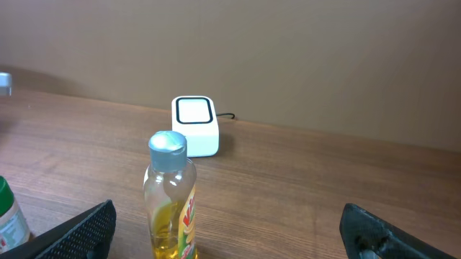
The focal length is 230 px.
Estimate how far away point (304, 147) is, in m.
0.53
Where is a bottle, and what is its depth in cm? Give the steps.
Location: (170, 183)
Edge pixels: (145, 195), (194, 194)
Apparent span = √((194 − 145)² + (195 − 194)²) = 49 px
True span ≈ 4.2 cm
Depth = focal length × true span ÷ apparent span = 230 × 4.2 ÷ 49 = 19.7 cm
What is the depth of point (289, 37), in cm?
53.2
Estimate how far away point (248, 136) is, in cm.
55.8
